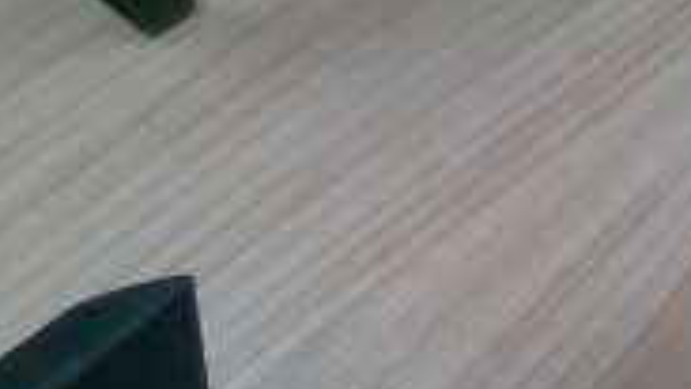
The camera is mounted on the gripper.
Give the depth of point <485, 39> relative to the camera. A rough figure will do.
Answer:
24 centimeters
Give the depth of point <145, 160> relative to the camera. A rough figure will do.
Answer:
25 centimeters
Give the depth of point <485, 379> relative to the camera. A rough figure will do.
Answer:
17 centimeters
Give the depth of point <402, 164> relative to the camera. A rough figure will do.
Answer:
22 centimeters
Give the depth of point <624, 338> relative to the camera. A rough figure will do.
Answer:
17 centimeters
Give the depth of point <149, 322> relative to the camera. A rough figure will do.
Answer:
9 centimeters
